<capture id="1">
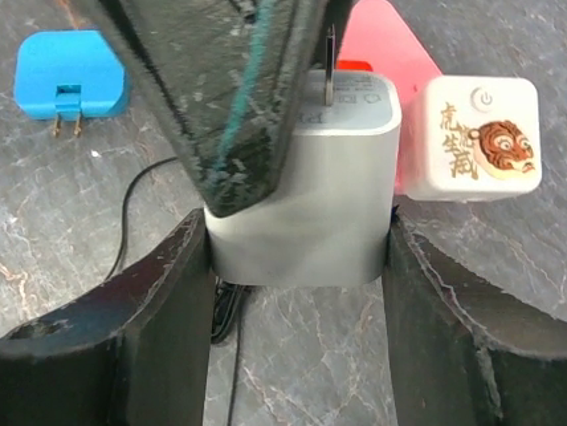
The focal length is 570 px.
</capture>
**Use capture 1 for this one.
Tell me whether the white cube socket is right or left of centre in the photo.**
right

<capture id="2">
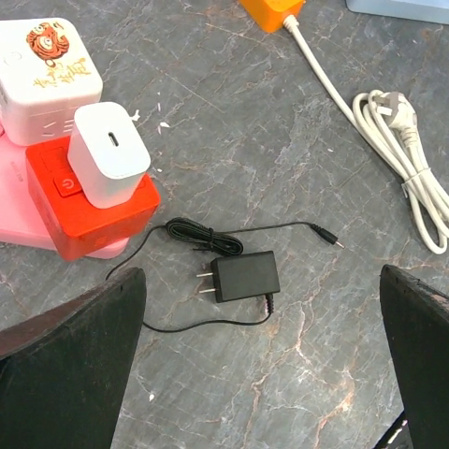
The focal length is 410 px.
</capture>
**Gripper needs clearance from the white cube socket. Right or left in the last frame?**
right

